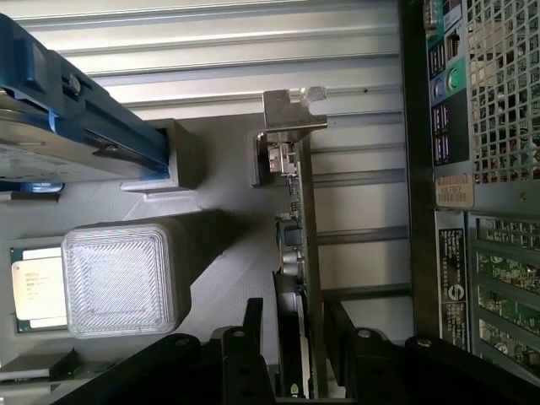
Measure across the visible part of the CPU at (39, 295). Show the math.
Real size: about 5.0 cm
Edges: (35, 249), (42, 329)
Size in pixels = sqrt((42 - 35)^2 + (329 - 249)^2) = 80 px
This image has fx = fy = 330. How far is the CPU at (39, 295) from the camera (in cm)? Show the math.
Distance = focal length * real size / size in pixels = 330 * 5.0 / 80 = 20.6 cm
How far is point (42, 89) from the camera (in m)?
0.080
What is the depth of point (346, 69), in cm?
22.6
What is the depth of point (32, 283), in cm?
20.4
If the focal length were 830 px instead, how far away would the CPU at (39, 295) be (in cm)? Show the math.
Distance = focal length * real size / size in pixels = 830 * 5.0 / 80 = 51.9 cm
